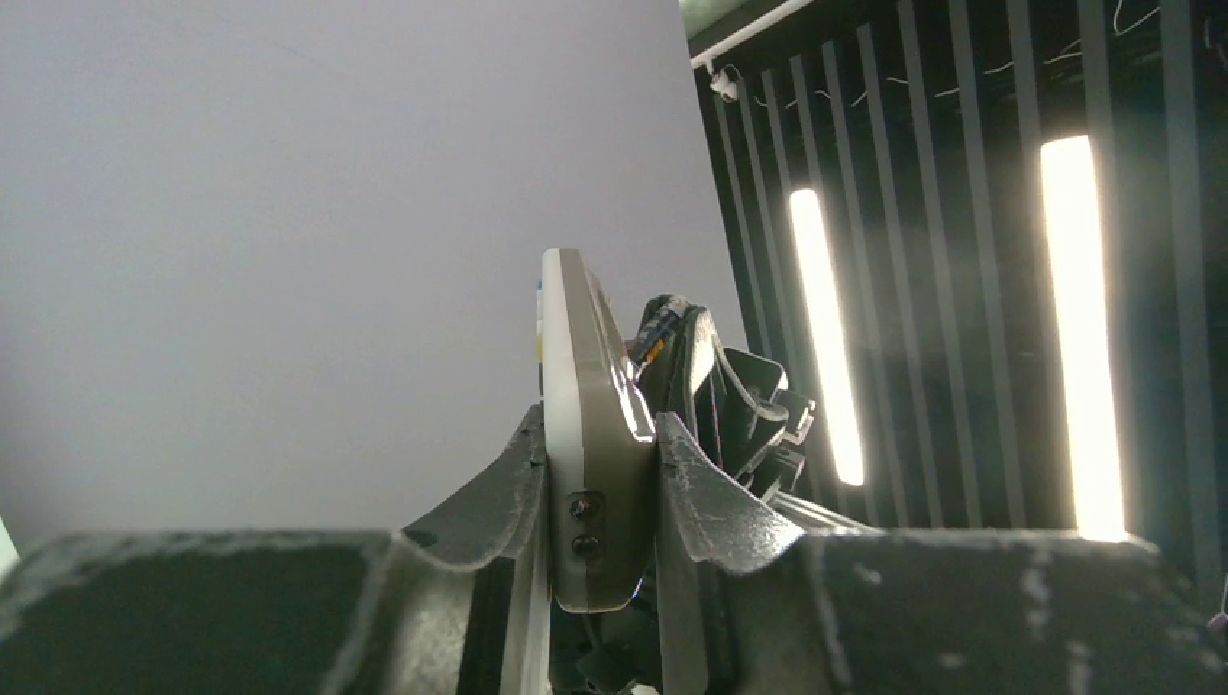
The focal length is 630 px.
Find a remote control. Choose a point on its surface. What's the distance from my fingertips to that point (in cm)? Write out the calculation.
Where the fingertips would meet: pixel (611, 428), depth ≈ 14.9 cm
Remote control: pixel (591, 436), depth ≈ 11.0 cm
Forward = object depth - fingertip depth = 11.0 - 14.9 = -3.9 cm
Right of the fingertips ≈ -0.3 cm
Down from the fingertips ≈ -0.3 cm
Distance = √(forward² + right² + down²) = √((-3.9)² + (-0.3)² + (-0.3)²) = 3.9 cm
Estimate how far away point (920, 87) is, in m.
1.778
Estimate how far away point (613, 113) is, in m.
0.906
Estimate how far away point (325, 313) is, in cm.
74.2
